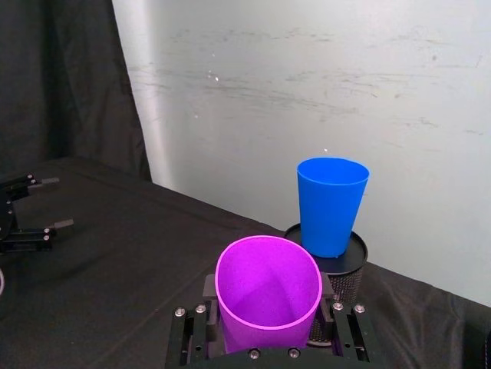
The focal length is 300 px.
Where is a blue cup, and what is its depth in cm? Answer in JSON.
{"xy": [326, 224], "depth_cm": 27.0}
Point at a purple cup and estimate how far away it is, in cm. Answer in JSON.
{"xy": [268, 282], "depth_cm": 17.2}
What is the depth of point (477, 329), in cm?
32.7
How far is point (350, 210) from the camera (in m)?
0.262
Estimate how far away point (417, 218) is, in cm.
66.4
